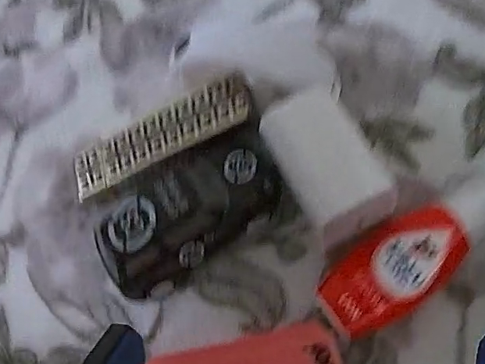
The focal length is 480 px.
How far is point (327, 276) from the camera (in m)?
0.155
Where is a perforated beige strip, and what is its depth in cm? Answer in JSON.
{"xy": [165, 136], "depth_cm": 17.7}
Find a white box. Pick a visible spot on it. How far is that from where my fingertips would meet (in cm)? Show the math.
Where the fingertips would meet: at (310, 330), depth ≈ 12.9 cm
White box: at (329, 155), depth ≈ 14.3 cm
Ahead = object depth − fingertip depth = 14.3 − 12.9 = 1.4 cm
Right of the fingertips ≈ 0.6 cm
Down from the fingertips ≈ -4.9 cm
Distance = √(ahead² + right² + down²) = √(1.4² + 0.6² + (-4.9)²) = 5.1 cm
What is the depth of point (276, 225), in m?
0.180
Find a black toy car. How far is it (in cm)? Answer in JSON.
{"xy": [188, 218], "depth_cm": 15.8}
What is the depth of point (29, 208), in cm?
19.7
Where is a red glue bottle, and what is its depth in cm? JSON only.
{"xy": [395, 265], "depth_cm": 15.1}
